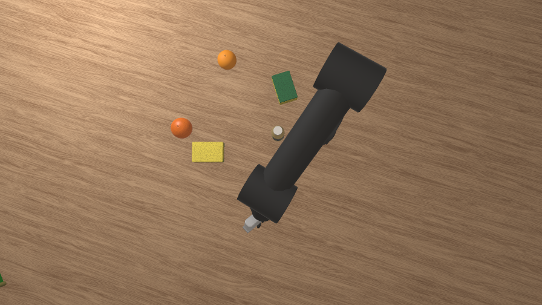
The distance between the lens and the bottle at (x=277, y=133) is 944 millimeters.
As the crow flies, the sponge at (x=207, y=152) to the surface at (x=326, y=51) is 589 millimeters.
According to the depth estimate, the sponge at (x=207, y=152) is 1023 millimeters from the camera.
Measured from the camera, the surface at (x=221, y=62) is 1023 millimeters away.
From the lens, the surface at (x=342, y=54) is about 575 millimeters away.
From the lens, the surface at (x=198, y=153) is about 1023 millimeters away.
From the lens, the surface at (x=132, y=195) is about 1040 millimeters away.
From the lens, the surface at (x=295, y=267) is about 996 millimeters away.
